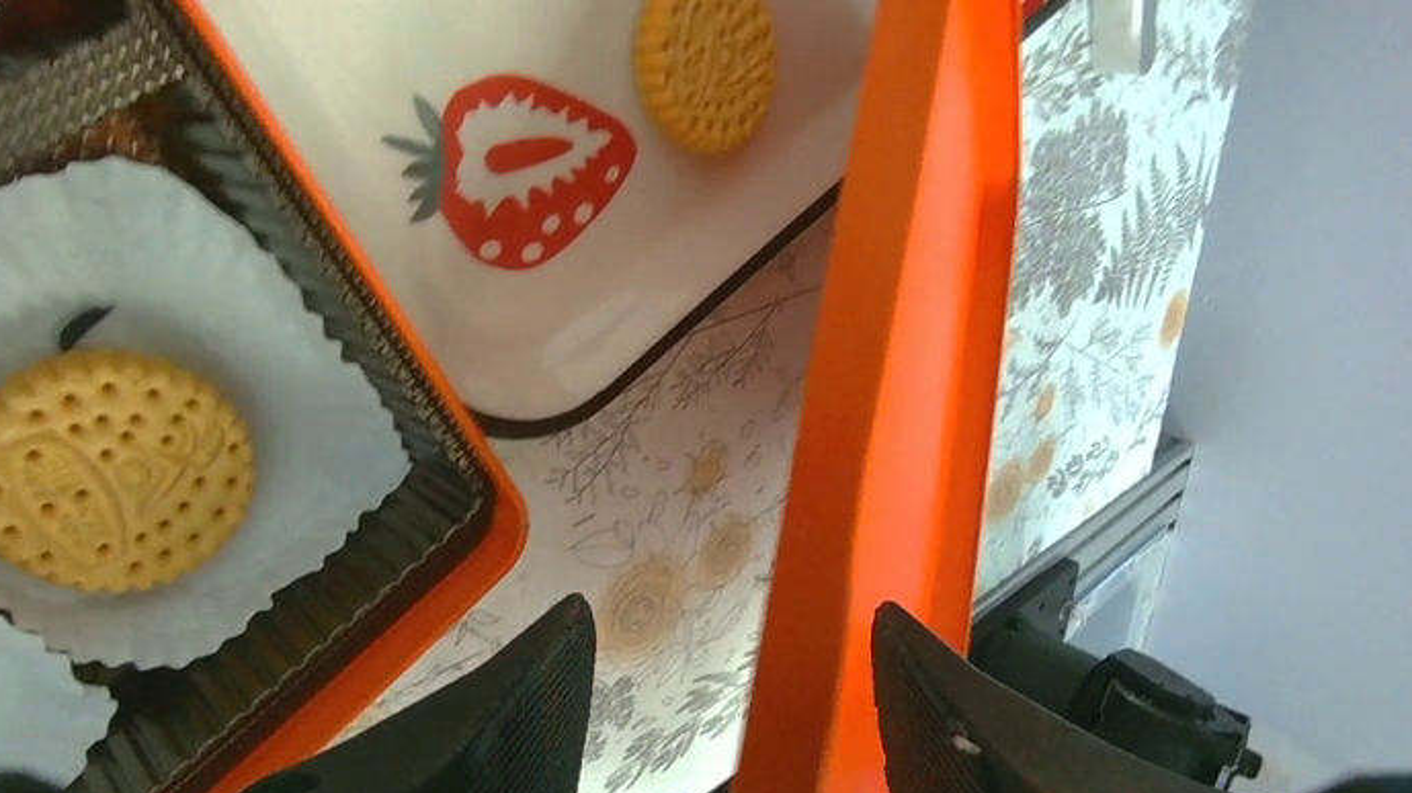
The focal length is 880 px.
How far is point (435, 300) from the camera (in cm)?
21.7
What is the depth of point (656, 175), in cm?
25.1
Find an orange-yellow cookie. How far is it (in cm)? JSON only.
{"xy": [105, 470], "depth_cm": 16.7}
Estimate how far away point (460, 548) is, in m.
0.190
